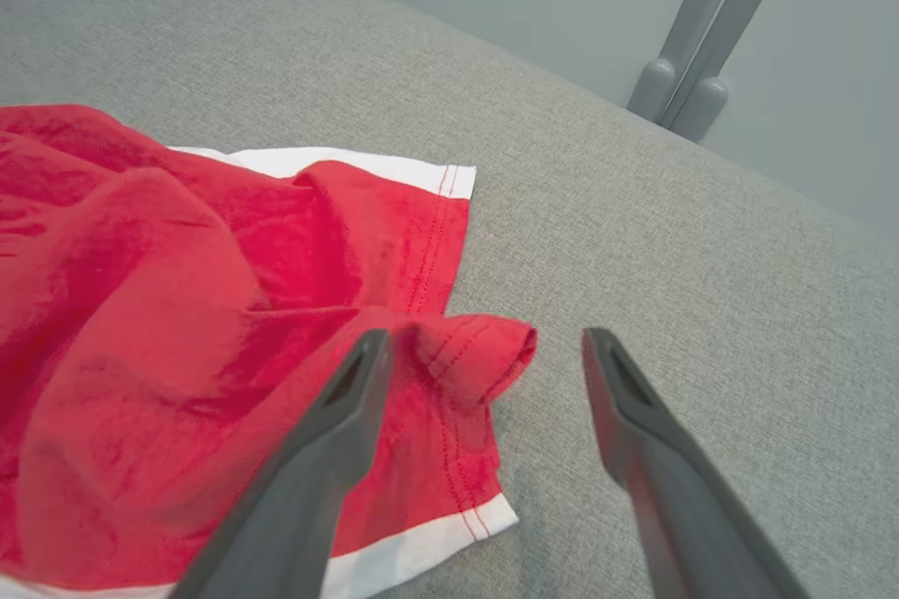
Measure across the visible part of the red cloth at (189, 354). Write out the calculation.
Physical size ≈ 18.1 cm
Opposite edges: (165, 582), (210, 158)
Size in the image = √((210 − 165)² + (582 − 158)²) = 426 px
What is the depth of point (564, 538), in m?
0.193
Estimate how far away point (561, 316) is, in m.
0.239
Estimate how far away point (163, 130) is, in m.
0.271
